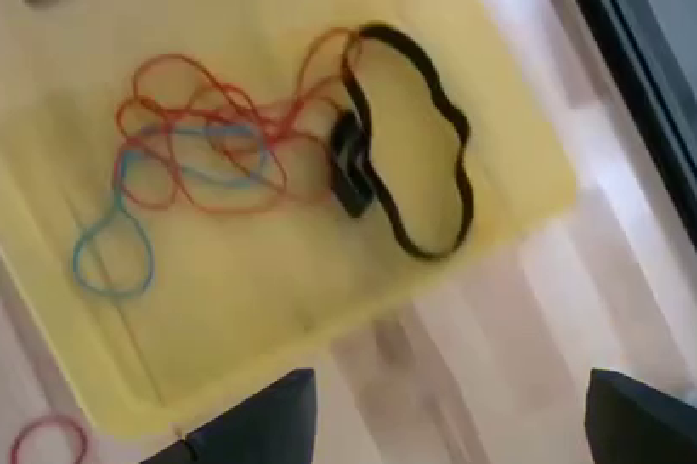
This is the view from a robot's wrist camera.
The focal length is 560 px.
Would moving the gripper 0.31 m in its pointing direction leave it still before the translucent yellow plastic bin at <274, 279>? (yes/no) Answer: no
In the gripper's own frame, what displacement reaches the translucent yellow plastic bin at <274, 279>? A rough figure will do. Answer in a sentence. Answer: In the end effector's own frame, reaching the translucent yellow plastic bin at <274, 279> takes a move of 0.09 m left, 0.04 m down and 0.19 m forward.
